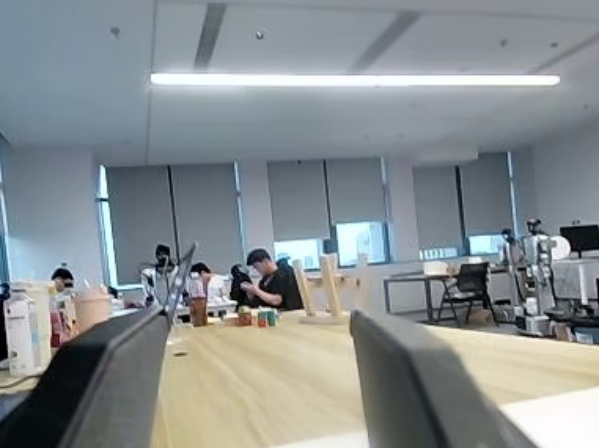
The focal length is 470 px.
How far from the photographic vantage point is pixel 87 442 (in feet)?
0.19

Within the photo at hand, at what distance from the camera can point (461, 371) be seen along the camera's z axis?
69 mm

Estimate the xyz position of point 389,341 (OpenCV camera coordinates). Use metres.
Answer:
(0.014, 0.019, 0.075)

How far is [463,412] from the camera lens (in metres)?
0.06

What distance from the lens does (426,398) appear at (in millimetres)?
64

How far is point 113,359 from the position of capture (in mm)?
67

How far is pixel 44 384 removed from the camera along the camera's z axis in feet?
0.20

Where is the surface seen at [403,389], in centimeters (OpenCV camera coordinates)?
(1.5, 2.4, 6.9)

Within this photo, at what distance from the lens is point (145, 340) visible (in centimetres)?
7.9

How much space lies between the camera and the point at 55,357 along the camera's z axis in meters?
0.07

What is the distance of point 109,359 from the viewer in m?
0.07
